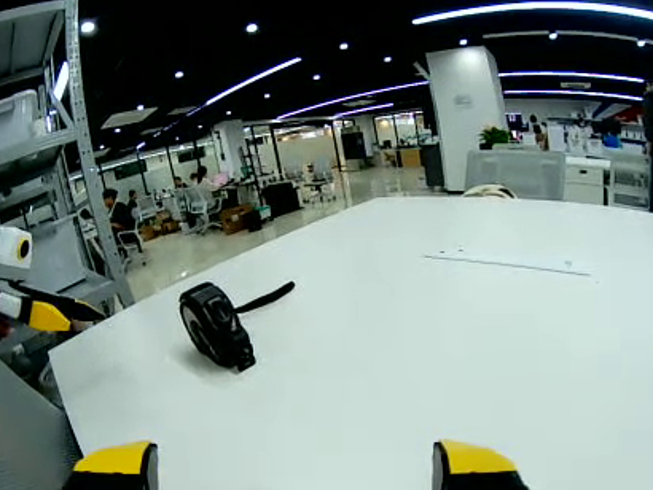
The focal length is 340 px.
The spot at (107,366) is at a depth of 37.2 cm.
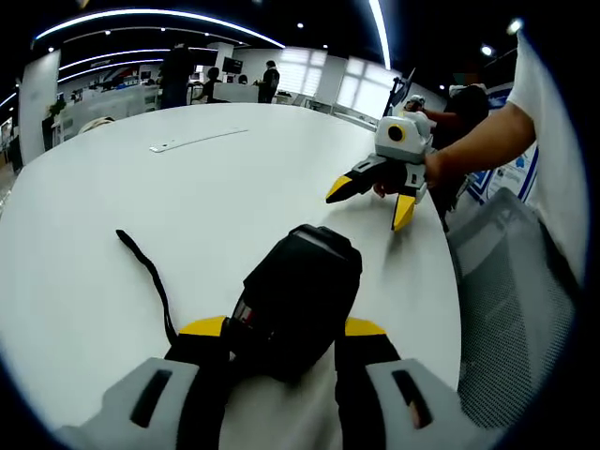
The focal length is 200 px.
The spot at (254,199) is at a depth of 25.0 cm.
